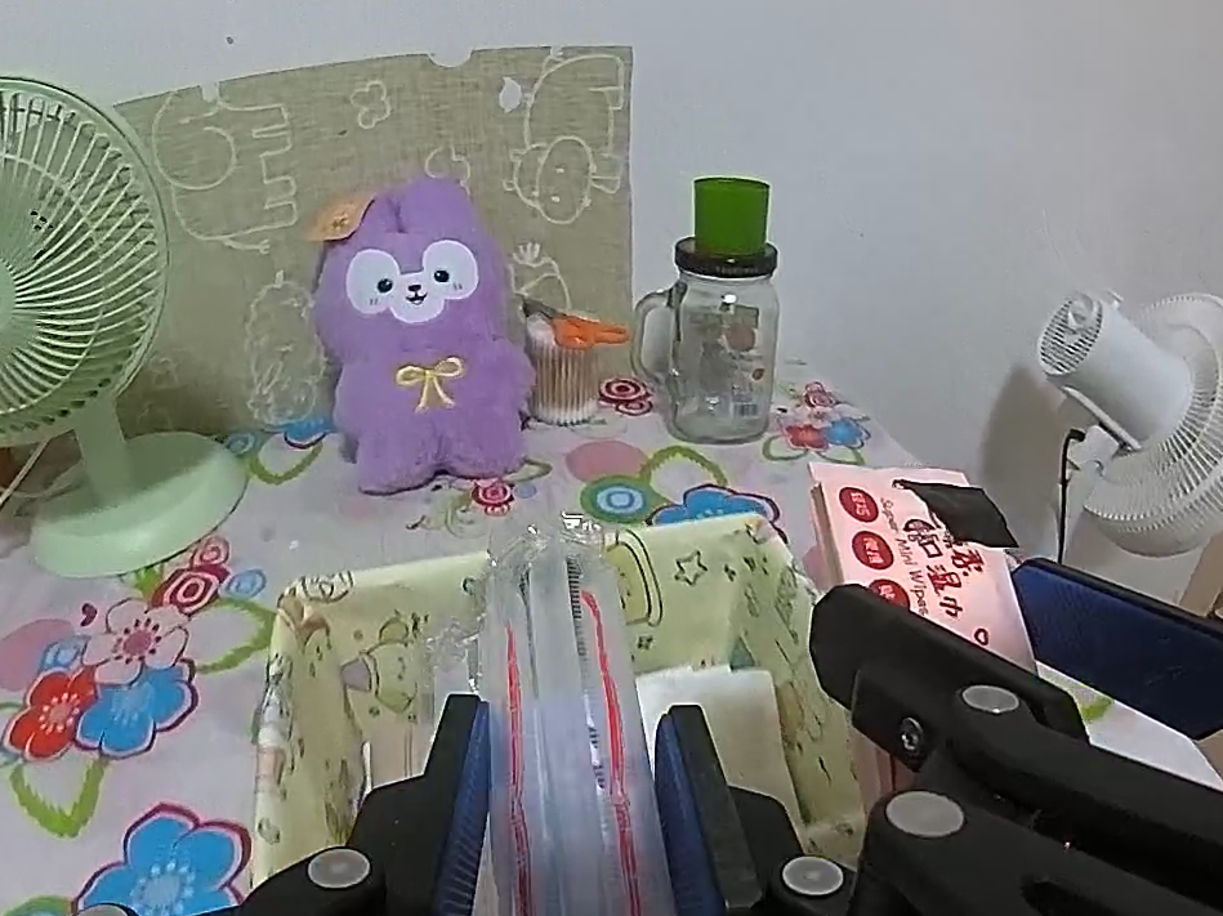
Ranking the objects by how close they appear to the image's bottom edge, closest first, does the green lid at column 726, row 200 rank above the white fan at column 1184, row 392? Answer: No.
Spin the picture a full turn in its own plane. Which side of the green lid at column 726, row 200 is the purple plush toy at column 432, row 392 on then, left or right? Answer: Left.
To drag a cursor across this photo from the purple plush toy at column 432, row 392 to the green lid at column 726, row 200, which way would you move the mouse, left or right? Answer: Right.
